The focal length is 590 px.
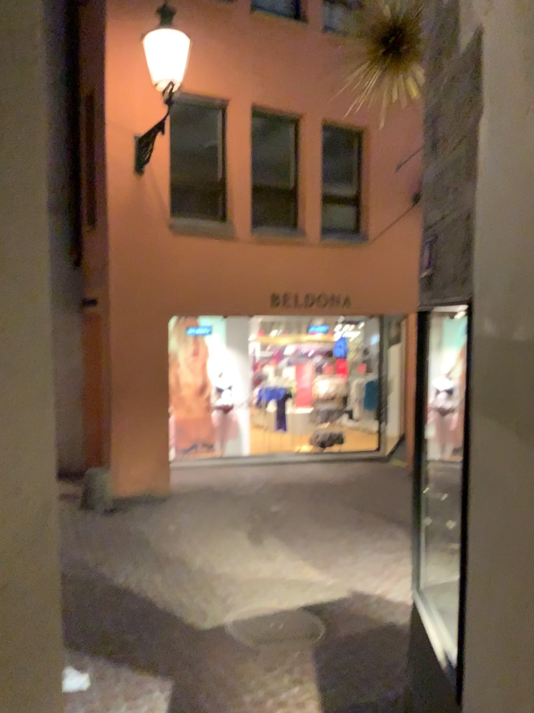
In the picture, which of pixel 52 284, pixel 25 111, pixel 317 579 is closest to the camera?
pixel 25 111

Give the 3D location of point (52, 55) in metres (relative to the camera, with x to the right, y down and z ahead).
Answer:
(-0.62, -0.85, 1.72)

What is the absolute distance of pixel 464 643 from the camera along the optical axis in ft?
6.32

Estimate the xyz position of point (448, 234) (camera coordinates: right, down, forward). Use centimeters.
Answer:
(75, -47, 245)

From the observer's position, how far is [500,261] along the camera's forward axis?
1.79 m

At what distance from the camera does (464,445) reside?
6.45 feet

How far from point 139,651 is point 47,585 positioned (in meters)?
2.32

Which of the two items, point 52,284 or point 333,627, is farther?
point 333,627

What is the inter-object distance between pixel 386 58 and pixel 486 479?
3101mm

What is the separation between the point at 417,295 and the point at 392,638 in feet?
8.44

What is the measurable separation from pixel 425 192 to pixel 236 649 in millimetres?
3012

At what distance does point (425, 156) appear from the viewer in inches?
101

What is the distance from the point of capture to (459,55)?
2148 millimetres

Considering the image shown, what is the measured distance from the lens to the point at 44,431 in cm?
165

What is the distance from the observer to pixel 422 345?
289cm

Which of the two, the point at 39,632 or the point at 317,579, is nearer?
the point at 39,632

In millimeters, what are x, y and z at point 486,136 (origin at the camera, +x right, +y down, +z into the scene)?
(649, -622, 1743)

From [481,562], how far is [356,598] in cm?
310

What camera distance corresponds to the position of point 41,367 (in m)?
1.63

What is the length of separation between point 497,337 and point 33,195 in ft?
4.62

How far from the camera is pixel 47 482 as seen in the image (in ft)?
5.56

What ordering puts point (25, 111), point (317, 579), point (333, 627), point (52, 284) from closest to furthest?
point (25, 111)
point (52, 284)
point (333, 627)
point (317, 579)
